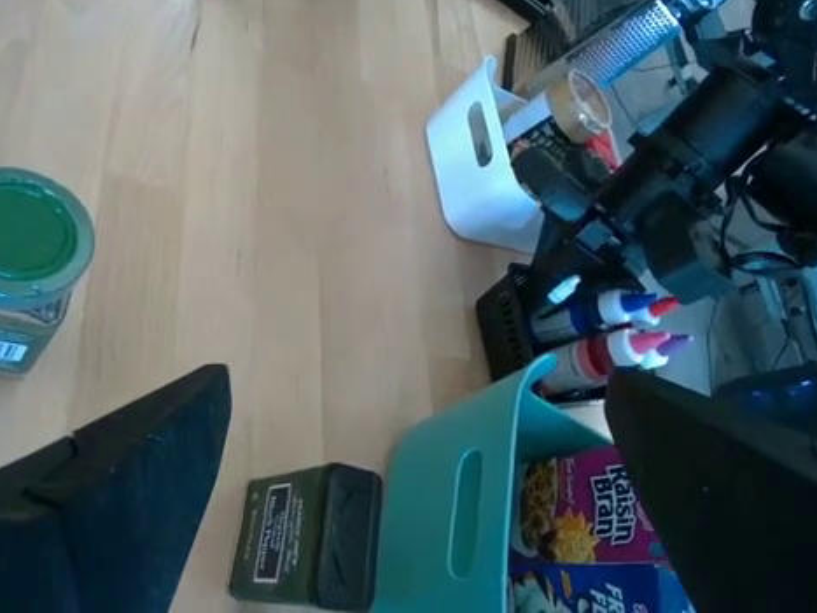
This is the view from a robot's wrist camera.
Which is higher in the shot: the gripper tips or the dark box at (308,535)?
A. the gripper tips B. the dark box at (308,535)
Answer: A
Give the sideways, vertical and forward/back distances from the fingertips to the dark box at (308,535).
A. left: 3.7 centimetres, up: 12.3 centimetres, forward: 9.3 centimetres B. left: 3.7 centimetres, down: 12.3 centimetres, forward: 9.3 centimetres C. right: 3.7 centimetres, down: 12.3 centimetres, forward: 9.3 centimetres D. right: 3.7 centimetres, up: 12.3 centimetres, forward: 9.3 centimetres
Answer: B
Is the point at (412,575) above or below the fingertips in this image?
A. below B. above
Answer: A
